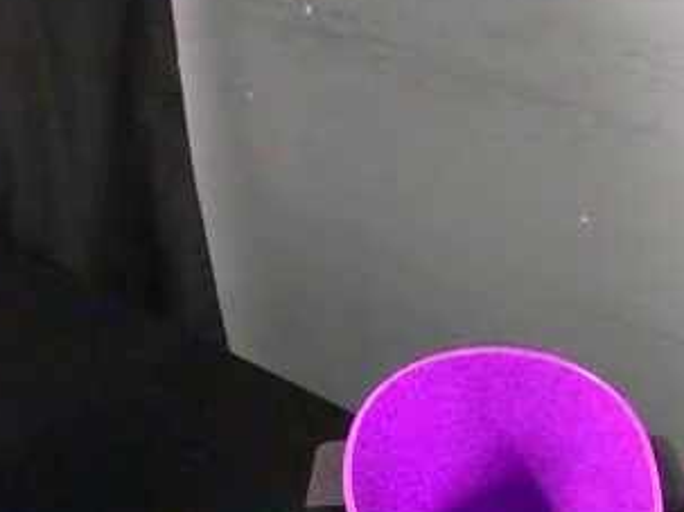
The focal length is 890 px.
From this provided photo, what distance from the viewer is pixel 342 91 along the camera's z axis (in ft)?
2.974

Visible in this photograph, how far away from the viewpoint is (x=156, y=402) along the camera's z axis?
63.4 centimetres

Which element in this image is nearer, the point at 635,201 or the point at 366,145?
the point at 635,201

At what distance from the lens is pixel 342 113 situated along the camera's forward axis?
3.012 feet

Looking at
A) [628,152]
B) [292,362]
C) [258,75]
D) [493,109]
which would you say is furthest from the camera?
[292,362]

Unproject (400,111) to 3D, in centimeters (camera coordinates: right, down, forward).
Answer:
(5.8, -14.3, 86.7)

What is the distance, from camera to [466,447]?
16.6 cm

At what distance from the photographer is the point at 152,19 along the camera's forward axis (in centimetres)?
90.5

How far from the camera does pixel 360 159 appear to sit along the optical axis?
928mm

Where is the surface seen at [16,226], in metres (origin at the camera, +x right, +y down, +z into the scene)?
(-0.350, -0.035, 1.005)

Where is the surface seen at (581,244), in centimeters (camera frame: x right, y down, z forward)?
(21.9, -1.0, 79.9)

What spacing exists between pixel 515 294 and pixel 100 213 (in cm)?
47.0

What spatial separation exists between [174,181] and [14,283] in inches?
9.36

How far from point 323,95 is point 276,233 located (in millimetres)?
202

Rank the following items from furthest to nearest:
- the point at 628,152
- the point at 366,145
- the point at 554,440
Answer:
the point at 366,145
the point at 628,152
the point at 554,440

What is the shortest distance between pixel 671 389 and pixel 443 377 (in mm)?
709

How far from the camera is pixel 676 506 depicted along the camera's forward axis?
0.475ft

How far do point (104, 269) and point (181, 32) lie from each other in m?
0.282

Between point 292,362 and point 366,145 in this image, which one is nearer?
point 366,145

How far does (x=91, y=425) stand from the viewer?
0.619 m

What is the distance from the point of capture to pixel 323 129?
0.943 m

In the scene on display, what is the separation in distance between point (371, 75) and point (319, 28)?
76 millimetres

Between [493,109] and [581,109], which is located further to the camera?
[493,109]
